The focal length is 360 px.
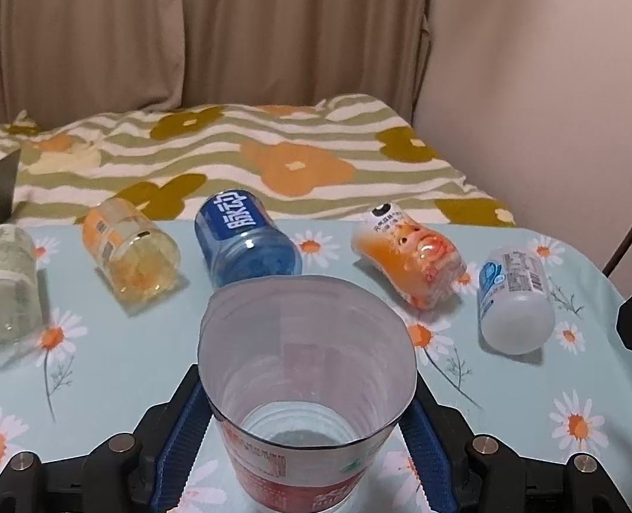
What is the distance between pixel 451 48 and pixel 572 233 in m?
0.819

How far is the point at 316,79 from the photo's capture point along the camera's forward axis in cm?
146.1

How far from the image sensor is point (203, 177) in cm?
75.0

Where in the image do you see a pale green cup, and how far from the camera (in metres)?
[3,283], 0.190 metres

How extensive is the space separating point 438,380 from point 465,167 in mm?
1075

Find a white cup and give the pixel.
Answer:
[299,371]

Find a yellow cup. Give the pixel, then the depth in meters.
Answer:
[131, 253], 0.238 meters

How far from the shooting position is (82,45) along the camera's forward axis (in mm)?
1042

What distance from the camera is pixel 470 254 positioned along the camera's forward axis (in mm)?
364

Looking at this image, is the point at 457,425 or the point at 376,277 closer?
the point at 457,425

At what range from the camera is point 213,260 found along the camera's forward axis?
0.250 m

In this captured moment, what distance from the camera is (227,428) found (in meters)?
0.087

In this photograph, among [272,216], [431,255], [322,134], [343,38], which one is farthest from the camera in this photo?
[343,38]

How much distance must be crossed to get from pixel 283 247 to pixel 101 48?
55.42 inches

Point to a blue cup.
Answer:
[244, 240]

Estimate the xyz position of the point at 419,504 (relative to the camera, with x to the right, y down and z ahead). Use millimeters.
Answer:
(60, 138, 164)

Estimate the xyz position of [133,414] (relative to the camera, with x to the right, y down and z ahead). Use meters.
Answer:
(-0.114, 0.097, 0.190)

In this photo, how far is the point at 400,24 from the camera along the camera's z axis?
1.269 m

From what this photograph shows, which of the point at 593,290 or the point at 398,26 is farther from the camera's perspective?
the point at 398,26

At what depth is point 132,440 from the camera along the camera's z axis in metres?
0.068

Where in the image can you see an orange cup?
(409,255)

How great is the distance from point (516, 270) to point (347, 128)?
3.313 ft
